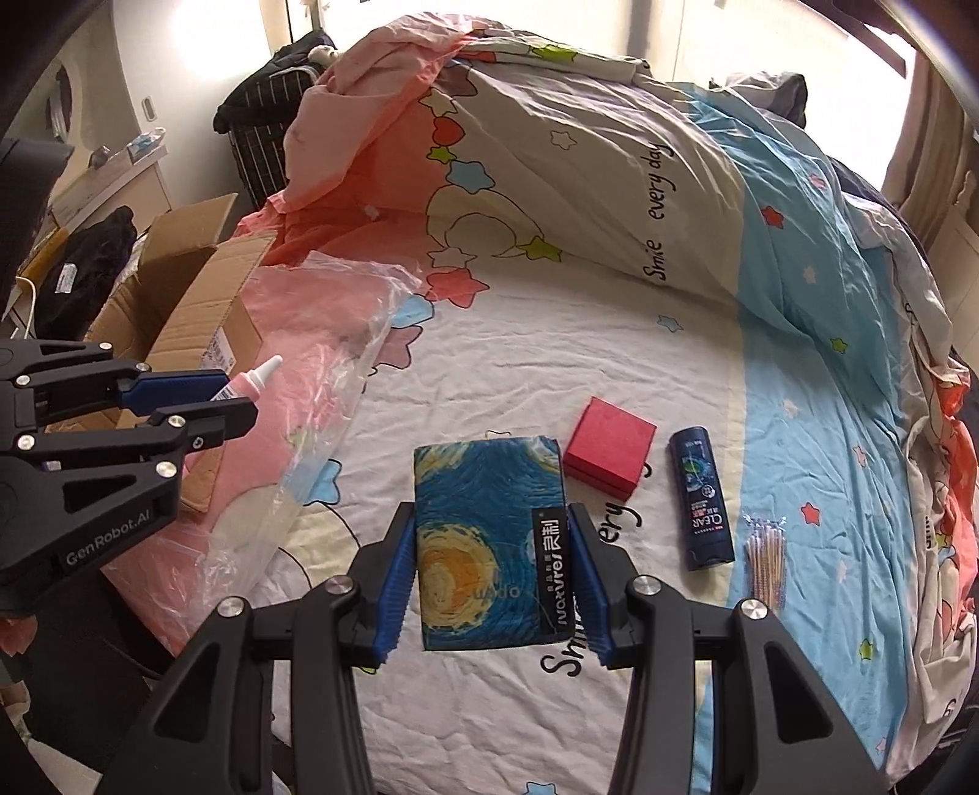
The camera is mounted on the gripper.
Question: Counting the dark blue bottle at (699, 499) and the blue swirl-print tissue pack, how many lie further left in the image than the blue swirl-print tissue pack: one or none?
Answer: none

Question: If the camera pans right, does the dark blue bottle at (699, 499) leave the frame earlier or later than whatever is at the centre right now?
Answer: later

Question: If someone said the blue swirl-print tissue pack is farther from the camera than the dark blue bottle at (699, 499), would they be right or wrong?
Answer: wrong

